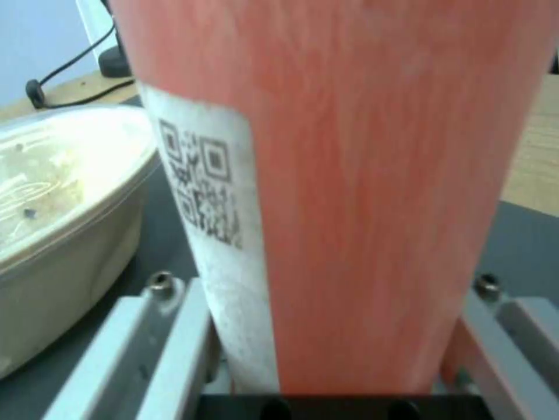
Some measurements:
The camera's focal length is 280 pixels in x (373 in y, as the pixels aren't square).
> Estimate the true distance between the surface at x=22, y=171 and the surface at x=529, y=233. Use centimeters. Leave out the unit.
35.6
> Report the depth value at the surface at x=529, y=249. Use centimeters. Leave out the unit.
18.3
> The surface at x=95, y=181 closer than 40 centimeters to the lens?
yes
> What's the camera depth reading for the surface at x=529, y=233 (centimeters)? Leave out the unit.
19.3
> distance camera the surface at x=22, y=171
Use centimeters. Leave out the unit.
20.0
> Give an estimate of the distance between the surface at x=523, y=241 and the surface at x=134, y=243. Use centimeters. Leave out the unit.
26.6
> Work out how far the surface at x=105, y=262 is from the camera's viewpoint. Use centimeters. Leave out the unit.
17.6
